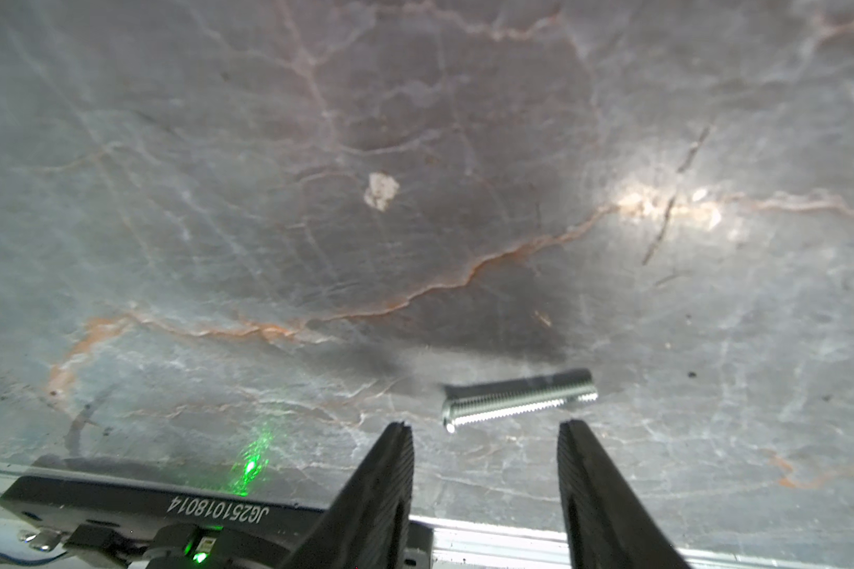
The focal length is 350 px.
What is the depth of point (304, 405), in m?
0.109
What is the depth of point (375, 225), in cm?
7.0
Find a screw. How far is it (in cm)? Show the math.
Pixel: (549, 391)
Edges: (442, 416), (592, 381)
Apparent size = √((592 − 442)² + (416 − 381)²) = 154 px
Physical size ≈ 4.3 cm
Depth = focal length × physical size ÷ apparent size = 350 × 4.3 ÷ 154 = 9.8 cm
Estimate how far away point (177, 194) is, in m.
0.068
